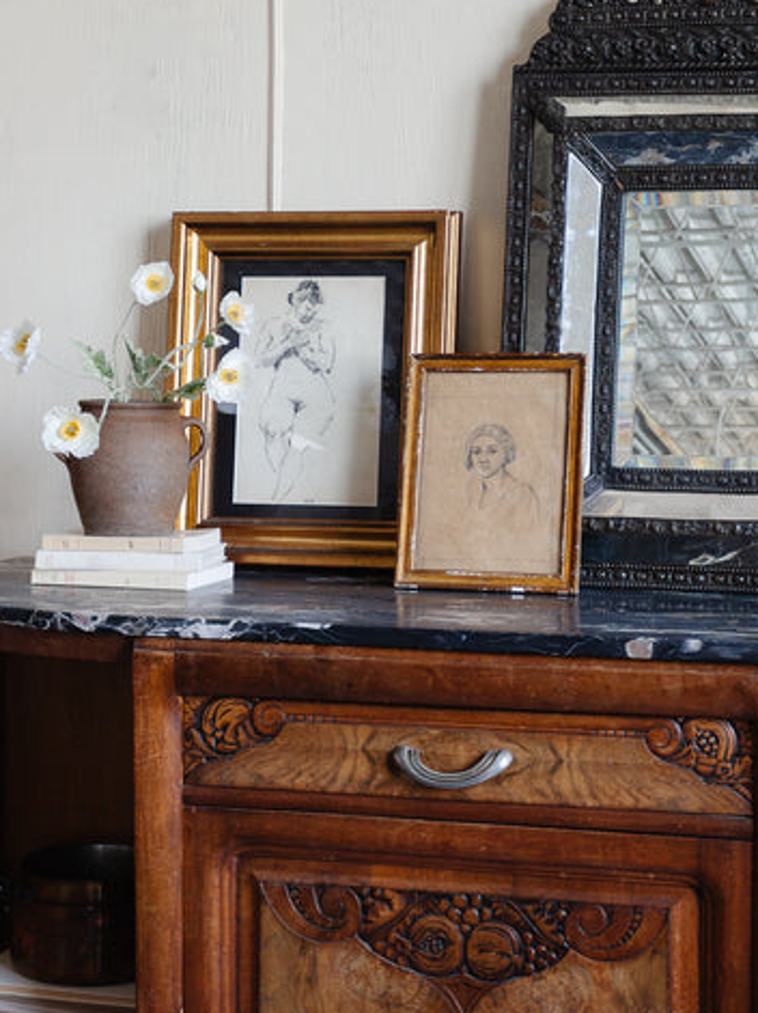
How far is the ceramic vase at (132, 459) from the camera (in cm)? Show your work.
Edges: (60, 462), (197, 462)
Physical span ~ 20.8 cm
Apparent span = 197 - 60 = 137 px
Focal length ~ 1340 px
Distance from the camera = focal length * physical span / apparent span = 1340 * 20.8 / 137 = 203.4 cm
